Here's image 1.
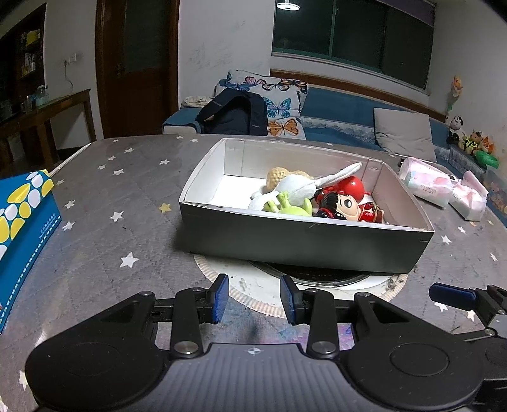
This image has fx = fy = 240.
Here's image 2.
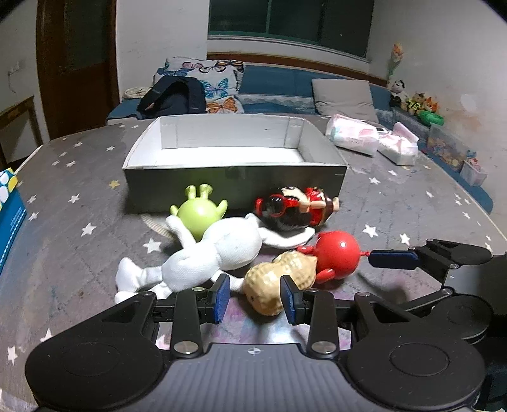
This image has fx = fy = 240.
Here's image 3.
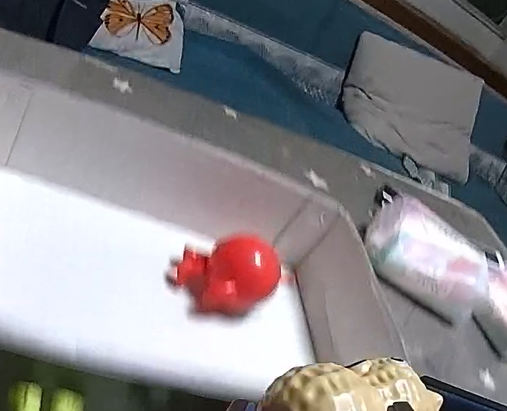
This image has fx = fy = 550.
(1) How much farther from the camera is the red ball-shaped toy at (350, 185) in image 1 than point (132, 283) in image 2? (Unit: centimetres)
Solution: 12.4 centimetres
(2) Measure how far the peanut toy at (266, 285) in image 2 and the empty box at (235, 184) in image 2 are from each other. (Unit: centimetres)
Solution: 13.5 centimetres
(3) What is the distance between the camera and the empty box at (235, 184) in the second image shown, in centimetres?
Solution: 27.4 centimetres
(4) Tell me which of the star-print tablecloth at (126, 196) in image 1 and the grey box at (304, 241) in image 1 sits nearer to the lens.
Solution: The grey box
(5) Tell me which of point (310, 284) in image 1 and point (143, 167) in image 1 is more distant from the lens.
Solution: Point (143, 167) in image 1
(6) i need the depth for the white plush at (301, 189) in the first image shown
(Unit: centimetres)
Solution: 28.8 centimetres
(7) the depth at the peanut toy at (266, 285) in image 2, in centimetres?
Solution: 18.4 centimetres
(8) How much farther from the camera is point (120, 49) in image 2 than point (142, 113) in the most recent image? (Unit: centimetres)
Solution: 77.5 centimetres
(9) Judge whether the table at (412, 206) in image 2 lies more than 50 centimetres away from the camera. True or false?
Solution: False
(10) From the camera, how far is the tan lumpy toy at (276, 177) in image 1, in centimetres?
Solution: 32.8 centimetres
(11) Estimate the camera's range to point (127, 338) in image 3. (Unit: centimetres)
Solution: 30.1 centimetres
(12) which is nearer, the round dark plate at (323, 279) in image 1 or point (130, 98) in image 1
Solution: The round dark plate at (323, 279) in image 1
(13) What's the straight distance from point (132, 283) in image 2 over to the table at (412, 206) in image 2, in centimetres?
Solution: 43.9 centimetres
